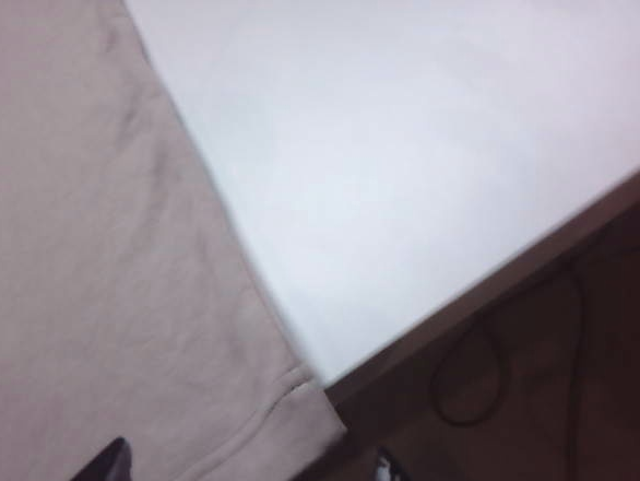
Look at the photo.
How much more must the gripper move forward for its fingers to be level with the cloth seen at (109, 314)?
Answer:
4.3 in
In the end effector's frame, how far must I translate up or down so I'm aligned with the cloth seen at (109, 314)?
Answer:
down: 2.0 in
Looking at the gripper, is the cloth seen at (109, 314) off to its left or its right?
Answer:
left
